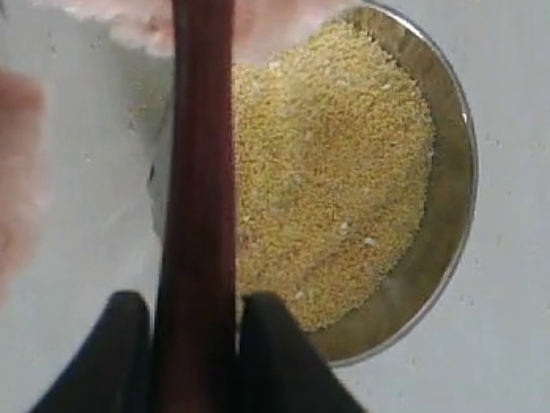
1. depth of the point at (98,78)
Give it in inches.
11.9 inches.
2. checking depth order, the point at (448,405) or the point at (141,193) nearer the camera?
The point at (141,193).
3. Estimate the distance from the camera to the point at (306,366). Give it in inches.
3.8 inches.
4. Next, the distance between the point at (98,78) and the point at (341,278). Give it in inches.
5.1 inches.
